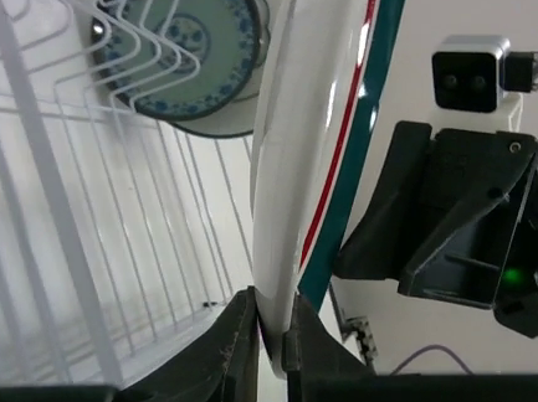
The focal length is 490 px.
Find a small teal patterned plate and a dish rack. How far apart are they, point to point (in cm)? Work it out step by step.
Small teal patterned plate: at (210, 24), depth ≈ 42.6 cm
Dish rack: at (31, 285), depth ≈ 31.0 cm
Offset across the image ≈ 24.0 cm
Depth offset = 42.6 - 31.0 = 11.6 cm
Total distance = √(offset across the image² + depth offset²) = √(24.0² + 11.6²) = 26.7 cm
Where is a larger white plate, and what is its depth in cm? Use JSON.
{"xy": [329, 61], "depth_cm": 9.4}
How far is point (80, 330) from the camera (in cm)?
34.2
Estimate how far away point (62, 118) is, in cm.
37.8
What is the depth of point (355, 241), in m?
0.255
